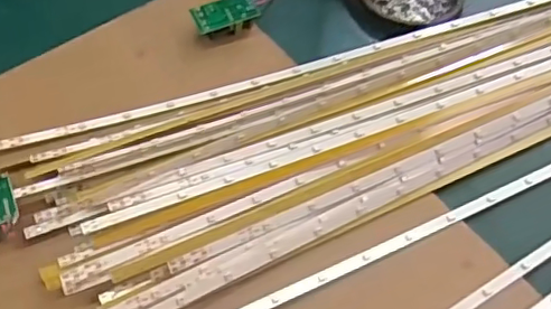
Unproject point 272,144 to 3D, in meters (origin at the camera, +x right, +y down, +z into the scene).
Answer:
(-0.002, -0.005, 0.348)

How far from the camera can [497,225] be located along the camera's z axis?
0.35 meters

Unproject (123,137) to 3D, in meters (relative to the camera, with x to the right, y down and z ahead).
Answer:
(-0.080, -0.009, 0.339)

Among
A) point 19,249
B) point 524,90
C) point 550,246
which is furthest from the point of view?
point 524,90

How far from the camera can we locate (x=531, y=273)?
0.33 meters

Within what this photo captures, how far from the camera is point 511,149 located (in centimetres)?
36.9

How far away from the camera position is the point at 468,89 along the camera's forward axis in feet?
1.25

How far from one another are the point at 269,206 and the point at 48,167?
0.372ft

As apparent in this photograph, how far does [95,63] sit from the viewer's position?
370 millimetres

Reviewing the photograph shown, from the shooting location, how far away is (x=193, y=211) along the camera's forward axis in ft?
1.05

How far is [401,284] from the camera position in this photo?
322mm

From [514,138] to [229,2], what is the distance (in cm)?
17.6

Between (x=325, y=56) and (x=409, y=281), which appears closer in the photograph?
(x=409, y=281)

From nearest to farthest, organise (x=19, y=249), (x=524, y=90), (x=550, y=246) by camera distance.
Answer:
(x=19, y=249)
(x=550, y=246)
(x=524, y=90)

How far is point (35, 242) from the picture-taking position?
306 millimetres

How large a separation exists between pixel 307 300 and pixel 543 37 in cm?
21.4

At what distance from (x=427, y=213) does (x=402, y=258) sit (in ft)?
0.10

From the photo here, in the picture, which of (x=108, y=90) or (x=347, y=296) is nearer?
(x=347, y=296)

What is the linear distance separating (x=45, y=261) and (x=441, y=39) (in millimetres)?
256

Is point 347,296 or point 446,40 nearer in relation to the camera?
point 347,296

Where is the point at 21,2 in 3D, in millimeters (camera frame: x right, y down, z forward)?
(-169, -102, 420)

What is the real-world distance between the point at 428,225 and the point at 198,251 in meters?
0.12

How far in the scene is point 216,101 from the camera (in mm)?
362
